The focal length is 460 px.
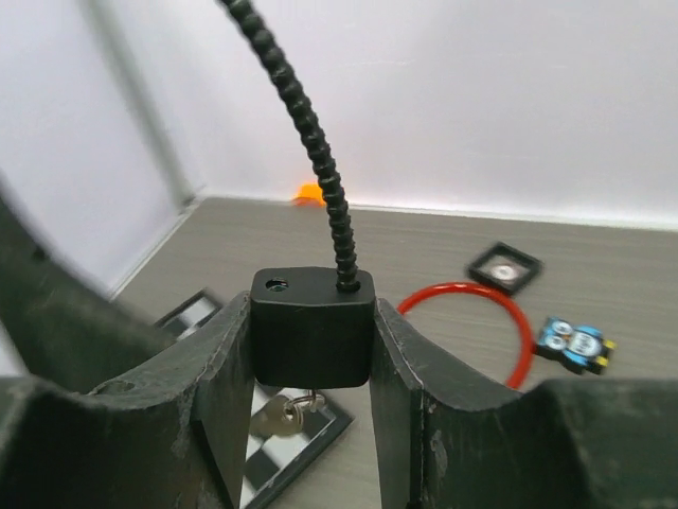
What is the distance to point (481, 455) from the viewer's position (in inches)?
1.96

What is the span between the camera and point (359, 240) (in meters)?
0.729

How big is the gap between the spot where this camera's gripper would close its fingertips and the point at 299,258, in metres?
0.574

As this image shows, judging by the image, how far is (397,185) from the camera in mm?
765

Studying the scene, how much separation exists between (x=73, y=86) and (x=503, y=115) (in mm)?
653

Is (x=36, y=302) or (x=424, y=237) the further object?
(x=424, y=237)

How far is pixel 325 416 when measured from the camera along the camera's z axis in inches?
19.13

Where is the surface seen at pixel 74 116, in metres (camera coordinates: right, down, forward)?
(-0.423, -0.221, 0.712)

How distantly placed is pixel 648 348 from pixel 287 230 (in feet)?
1.724

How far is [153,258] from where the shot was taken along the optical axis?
0.788 m

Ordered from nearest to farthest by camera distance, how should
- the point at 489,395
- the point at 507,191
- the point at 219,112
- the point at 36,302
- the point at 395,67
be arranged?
the point at 489,395
the point at 36,302
the point at 395,67
the point at 507,191
the point at 219,112

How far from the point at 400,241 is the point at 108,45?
0.579m

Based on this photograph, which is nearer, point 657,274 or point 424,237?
point 657,274

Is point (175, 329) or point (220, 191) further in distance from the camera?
point (220, 191)

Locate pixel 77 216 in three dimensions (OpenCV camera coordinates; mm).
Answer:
(-433, -62, 738)

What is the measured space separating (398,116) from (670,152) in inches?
13.91

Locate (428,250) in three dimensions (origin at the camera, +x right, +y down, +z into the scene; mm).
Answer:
(131, -5, 684)

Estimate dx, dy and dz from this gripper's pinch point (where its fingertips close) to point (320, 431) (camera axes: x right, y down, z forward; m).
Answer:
(-0.011, 0.166, 0.325)

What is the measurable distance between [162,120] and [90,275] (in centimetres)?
31.2

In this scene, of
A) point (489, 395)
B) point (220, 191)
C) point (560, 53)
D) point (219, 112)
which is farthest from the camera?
point (220, 191)

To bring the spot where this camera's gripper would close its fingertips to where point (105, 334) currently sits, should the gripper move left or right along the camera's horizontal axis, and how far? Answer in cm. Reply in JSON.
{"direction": "left", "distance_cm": 6.6}

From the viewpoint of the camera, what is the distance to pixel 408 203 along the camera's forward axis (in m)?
0.778

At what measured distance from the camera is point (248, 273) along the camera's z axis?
2.342 ft

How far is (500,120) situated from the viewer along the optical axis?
64.0 cm

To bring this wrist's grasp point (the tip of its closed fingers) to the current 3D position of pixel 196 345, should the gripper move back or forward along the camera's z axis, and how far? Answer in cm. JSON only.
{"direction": "back", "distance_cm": 4.8}

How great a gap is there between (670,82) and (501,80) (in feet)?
0.611

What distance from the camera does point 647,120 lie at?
579 millimetres
